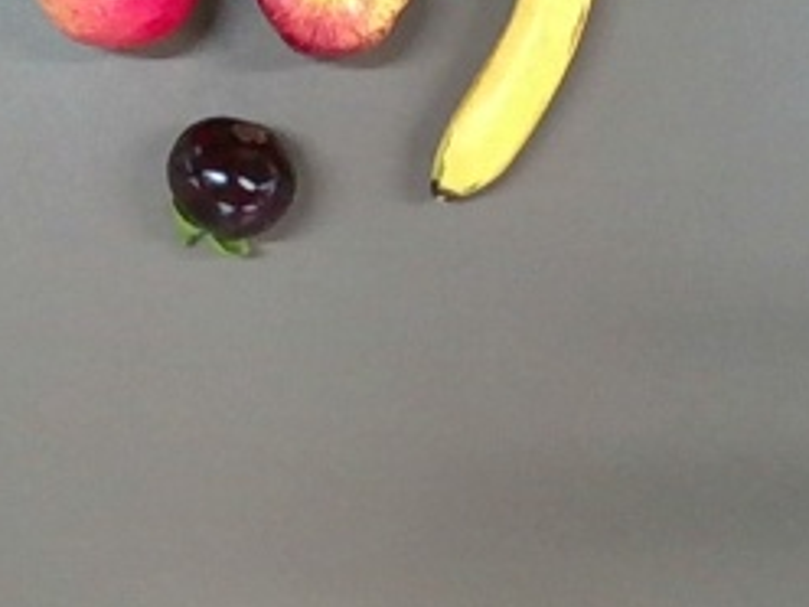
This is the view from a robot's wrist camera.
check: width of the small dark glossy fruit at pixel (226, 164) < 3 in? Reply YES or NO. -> YES
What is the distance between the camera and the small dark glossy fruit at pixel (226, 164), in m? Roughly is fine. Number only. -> 0.59
